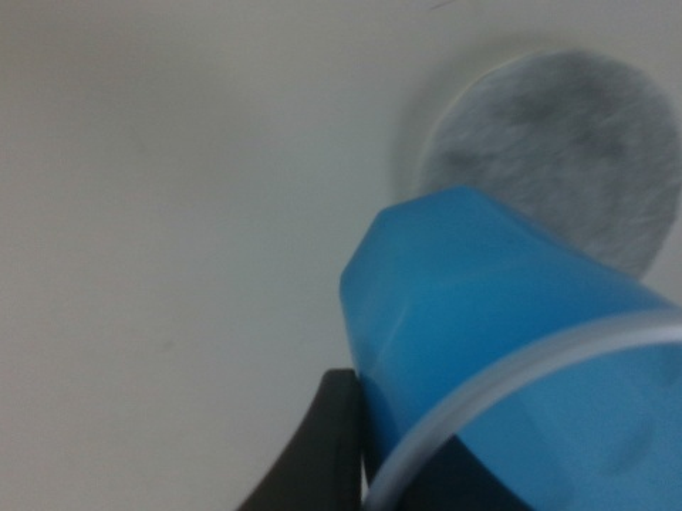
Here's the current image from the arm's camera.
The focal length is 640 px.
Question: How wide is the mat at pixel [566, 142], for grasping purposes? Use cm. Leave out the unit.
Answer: 6

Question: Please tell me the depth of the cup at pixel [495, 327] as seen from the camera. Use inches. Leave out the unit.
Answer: 7

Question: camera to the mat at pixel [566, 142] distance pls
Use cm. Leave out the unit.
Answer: 23

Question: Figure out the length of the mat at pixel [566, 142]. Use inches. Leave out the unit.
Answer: 4

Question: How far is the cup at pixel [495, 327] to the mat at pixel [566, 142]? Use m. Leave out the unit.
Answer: 0.09

